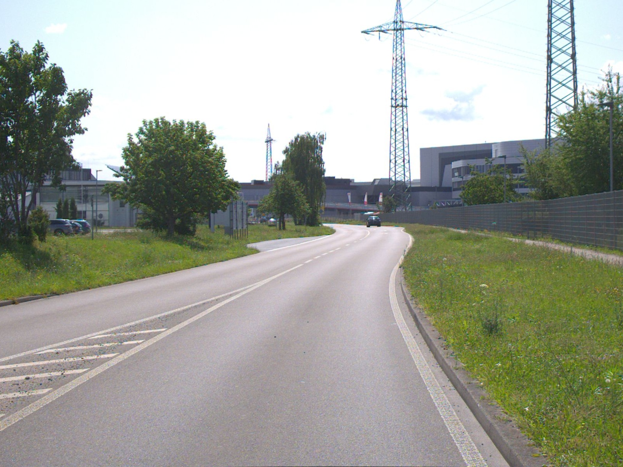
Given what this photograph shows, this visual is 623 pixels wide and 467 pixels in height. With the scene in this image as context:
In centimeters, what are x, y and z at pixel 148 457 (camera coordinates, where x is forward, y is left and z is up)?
(847, 103, -141)

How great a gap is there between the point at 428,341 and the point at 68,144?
28.1 metres

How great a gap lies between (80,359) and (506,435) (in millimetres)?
7033

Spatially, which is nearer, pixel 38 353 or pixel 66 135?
pixel 38 353

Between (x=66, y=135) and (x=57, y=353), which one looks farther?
(x=66, y=135)

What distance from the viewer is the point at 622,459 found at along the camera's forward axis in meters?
7.37

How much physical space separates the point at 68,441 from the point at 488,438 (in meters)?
2.87

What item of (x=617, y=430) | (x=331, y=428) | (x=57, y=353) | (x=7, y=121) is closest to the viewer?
(x=617, y=430)

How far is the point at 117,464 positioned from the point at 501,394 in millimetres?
3375

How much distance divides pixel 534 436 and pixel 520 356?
4.19 metres

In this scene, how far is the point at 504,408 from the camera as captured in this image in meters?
9.73

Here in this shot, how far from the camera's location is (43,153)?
42.6 m

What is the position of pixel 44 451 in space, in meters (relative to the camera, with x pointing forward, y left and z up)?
(8.76, 1.74, -1.41)

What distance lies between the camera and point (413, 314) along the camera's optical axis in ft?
66.8

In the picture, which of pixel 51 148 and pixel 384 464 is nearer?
pixel 384 464

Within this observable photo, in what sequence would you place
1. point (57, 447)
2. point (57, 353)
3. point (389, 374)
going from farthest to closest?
point (57, 353)
point (389, 374)
point (57, 447)

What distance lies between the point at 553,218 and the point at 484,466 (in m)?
61.4

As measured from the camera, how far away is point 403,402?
10982 mm

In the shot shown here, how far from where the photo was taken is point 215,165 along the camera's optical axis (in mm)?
66505

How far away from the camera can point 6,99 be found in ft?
134

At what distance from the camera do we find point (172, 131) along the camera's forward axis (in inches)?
2661

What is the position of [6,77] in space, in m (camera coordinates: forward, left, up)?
(40.73, 9.30, 4.72)

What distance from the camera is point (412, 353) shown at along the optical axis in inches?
584
